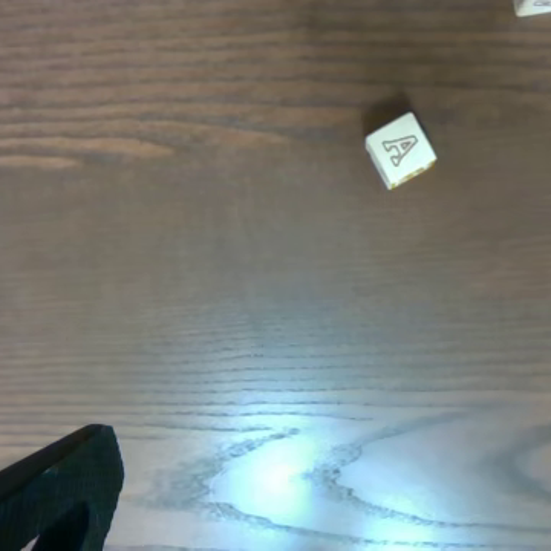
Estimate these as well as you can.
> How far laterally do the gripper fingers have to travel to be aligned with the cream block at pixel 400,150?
right by 3.2 centimetres
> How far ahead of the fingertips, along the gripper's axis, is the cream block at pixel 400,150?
21.1 centimetres
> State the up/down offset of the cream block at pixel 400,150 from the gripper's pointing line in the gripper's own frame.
up by 1.2 centimetres
